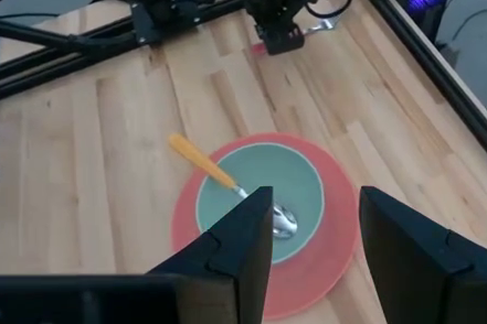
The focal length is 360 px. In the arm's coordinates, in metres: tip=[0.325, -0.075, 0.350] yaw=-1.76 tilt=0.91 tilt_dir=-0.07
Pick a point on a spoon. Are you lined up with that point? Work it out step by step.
Spoon: pixel (284, 218)
Spot straight below the gripper: (343, 313)
Offset right in the image ≈ -0.065 m
Offset up in the image ≈ 0.107 m
Image right, in the arm's axes = (cos(yaw), sin(yaw)) = (cos(-1.76), sin(-1.76)) = (-0.188, -0.982)
Image up, in the arm's axes = (-sin(yaw), cos(yaw)) = (0.982, -0.188)
Move = offset right * image right + offset up * image up = -0.065 * (-0.188, -0.982) + 0.107 * (0.982, -0.188) = (0.117, 0.044) m
Target = tip + move = (0.325, -0.075) + (0.117, 0.044) = (0.442, -0.031) m
Distance to move = sqrt(0.117^2 + 0.044^2) = 0.125 m
Lined up (within 0.02 m)? 0.125 >= 0.02, so no
